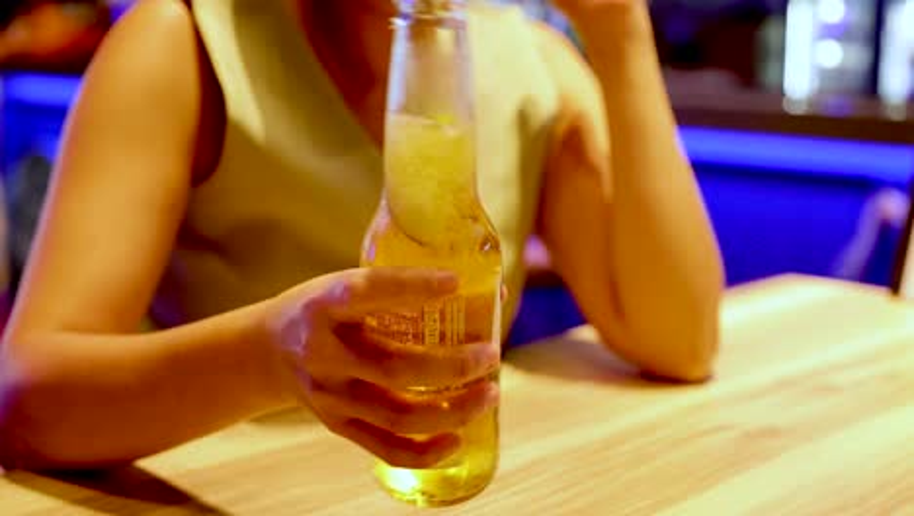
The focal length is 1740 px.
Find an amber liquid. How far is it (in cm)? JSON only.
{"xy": [440, 317], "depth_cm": 72.8}
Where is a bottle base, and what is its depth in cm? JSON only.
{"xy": [430, 485], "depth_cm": 79.0}
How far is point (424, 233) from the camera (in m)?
0.76
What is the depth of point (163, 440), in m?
0.86
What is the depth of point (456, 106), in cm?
76.6
